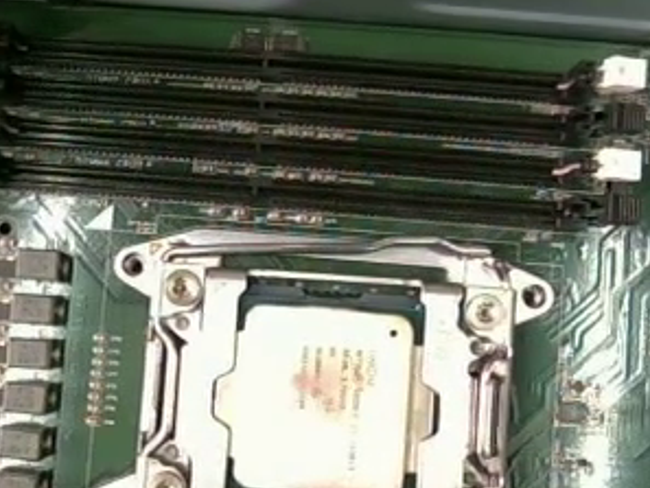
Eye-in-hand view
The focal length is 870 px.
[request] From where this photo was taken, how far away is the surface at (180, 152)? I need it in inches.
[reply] 8.0 in.
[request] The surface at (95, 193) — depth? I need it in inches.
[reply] 8.0 in.
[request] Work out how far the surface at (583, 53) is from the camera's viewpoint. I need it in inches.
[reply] 8.4 in.
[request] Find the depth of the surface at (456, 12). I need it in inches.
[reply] 8.1 in.
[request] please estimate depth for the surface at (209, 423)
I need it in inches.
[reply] 7.6 in.
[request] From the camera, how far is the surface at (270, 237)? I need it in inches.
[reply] 8.1 in.
